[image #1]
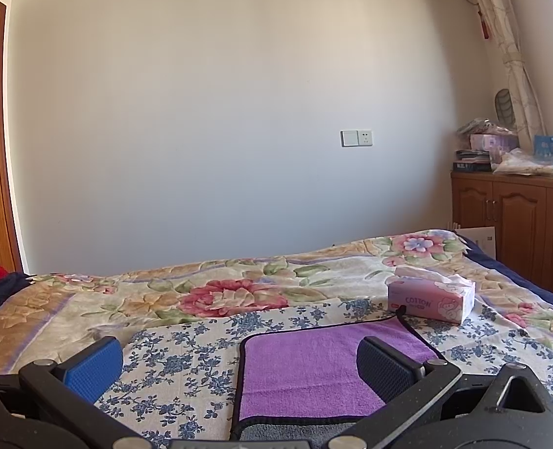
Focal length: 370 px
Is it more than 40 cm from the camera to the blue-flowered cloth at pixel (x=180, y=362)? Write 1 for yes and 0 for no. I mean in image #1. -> 1
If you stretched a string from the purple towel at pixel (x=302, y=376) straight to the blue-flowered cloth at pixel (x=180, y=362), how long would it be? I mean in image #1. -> about 20.3 cm
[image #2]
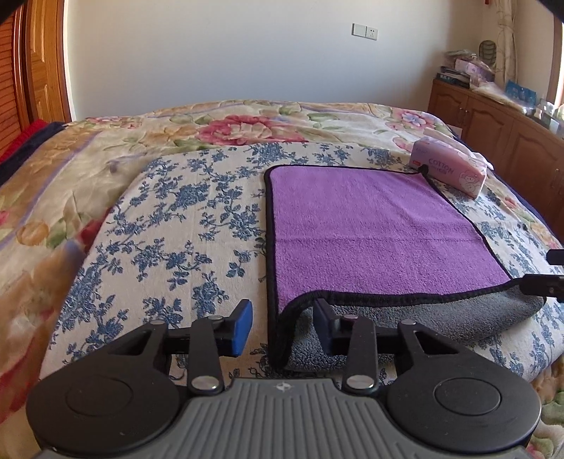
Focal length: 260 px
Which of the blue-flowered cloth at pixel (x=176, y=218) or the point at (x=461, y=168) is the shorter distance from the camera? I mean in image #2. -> the blue-flowered cloth at pixel (x=176, y=218)
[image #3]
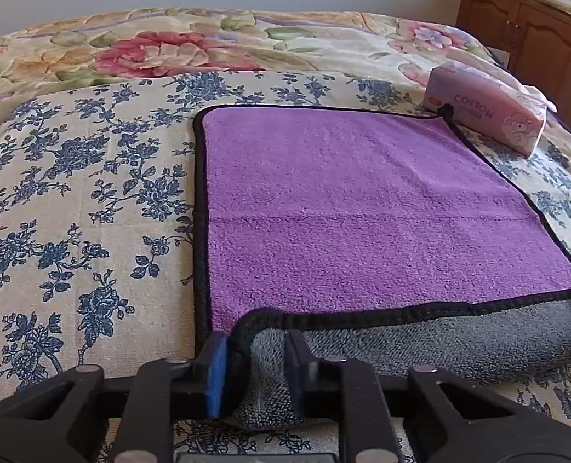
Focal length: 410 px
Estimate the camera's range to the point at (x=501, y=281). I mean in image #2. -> about 22.8 cm
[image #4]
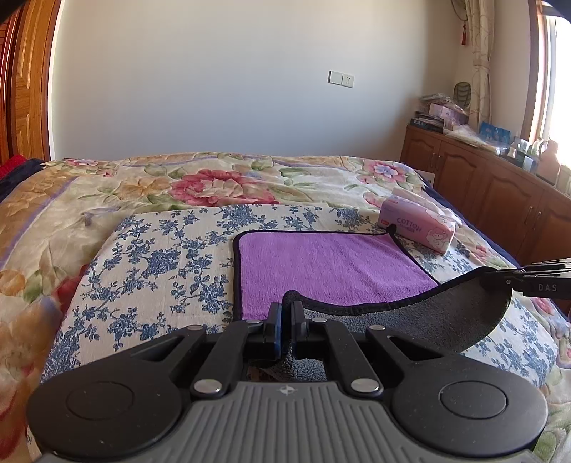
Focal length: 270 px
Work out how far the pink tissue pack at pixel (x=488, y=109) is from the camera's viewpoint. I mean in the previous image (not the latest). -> about 43.6 cm
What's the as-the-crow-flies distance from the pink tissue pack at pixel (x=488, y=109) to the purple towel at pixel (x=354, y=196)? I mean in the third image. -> about 27.2 cm
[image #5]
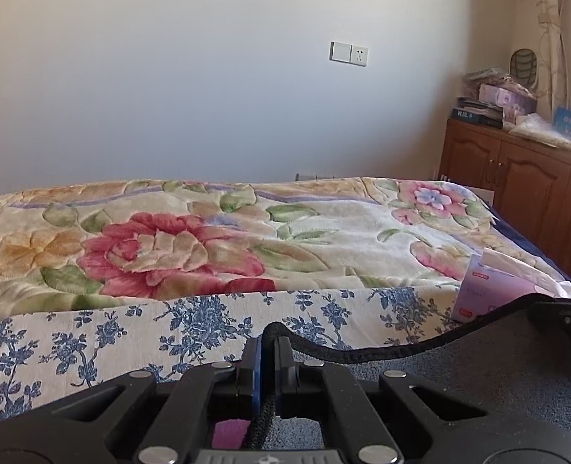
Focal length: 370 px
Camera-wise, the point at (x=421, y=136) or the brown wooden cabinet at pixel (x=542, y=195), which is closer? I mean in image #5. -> the brown wooden cabinet at pixel (x=542, y=195)
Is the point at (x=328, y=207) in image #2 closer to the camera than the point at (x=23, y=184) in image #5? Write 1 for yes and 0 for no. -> 1
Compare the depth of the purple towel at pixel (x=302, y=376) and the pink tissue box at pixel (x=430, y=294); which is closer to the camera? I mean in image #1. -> the purple towel
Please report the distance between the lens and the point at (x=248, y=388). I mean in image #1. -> about 44.4 cm
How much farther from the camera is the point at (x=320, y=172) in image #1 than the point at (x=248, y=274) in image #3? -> 168.2 cm
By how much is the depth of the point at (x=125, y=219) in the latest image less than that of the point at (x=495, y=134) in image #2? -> 40.3 cm
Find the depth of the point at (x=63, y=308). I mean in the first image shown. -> about 77.3 cm
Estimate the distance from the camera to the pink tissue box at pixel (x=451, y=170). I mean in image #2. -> about 40.4 cm
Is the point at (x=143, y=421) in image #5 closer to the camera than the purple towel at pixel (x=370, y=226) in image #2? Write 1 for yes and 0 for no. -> 1
